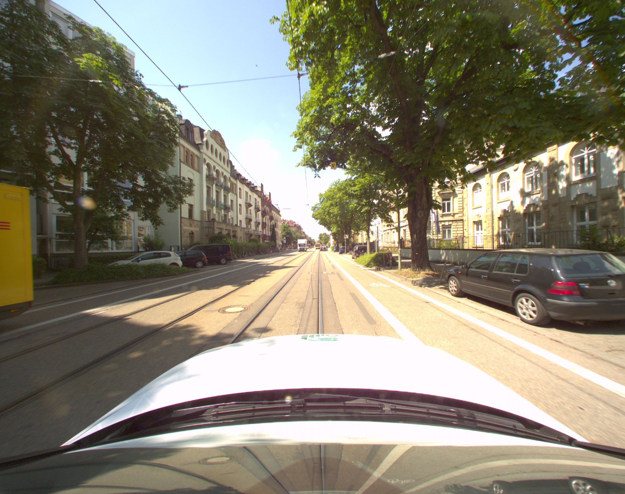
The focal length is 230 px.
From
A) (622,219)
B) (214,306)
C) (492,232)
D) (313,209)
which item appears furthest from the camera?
(313,209)

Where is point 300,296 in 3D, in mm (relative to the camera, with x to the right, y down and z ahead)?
(-512, 1558, 7230)

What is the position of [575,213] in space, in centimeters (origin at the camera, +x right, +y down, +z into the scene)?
(1529, -190, 1381)

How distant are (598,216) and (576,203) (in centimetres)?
137

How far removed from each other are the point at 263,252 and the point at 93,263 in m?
34.3

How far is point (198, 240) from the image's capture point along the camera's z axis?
1156 inches

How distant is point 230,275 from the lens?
43.7ft

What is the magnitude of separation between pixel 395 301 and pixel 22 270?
831 cm

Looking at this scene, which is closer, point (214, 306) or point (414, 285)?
point (214, 306)

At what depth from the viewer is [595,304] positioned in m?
4.00

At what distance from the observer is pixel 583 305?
13.0 ft

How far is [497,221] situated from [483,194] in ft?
9.59

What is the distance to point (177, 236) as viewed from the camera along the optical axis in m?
28.5

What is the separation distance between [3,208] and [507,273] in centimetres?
1023

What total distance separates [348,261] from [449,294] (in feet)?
56.2

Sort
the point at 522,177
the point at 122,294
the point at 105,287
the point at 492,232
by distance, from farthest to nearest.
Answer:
the point at 492,232, the point at 522,177, the point at 105,287, the point at 122,294

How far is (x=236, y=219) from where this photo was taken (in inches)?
1912

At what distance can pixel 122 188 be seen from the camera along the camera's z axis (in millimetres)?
13580

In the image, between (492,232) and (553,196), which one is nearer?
(553,196)

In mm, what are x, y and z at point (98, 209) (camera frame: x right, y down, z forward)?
(-11239, -1828, 12047)

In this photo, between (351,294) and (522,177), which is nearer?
(351,294)

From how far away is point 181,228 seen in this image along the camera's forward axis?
29.2m

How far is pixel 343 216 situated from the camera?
38.1m
